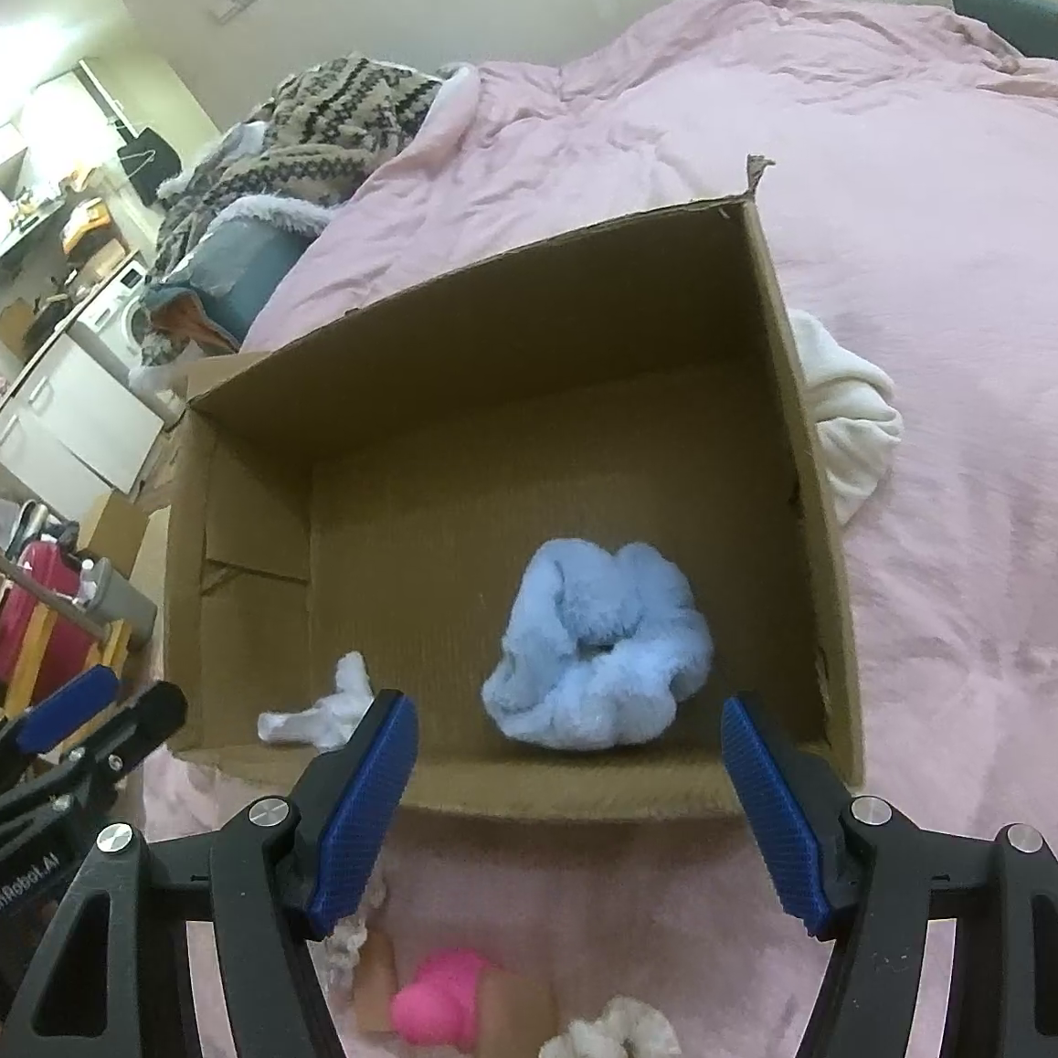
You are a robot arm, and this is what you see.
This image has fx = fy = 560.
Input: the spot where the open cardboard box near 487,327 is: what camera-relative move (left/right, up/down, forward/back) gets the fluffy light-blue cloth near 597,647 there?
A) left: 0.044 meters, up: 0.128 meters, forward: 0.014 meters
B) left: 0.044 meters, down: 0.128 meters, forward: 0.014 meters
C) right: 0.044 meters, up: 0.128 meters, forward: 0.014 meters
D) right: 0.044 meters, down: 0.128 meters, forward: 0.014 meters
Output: A)
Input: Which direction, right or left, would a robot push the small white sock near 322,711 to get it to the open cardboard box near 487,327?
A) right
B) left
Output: A)
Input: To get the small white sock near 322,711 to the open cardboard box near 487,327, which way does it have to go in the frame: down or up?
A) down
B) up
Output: B)
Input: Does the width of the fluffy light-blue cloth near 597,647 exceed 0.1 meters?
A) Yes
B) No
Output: B)
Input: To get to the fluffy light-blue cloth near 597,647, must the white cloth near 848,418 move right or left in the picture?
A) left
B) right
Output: A)
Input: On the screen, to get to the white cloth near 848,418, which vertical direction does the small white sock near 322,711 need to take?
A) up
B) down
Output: A)
